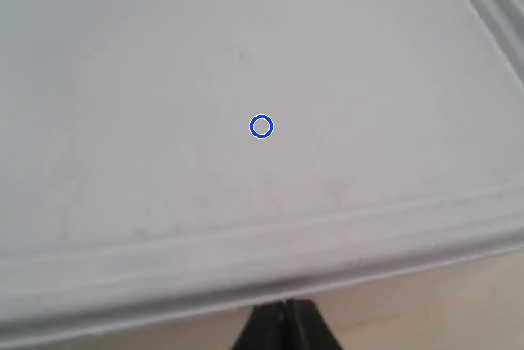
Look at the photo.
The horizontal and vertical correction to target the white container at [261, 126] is 0.2 inches left and 1.7 inches up.
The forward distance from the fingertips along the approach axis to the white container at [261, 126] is 1.1 inches.
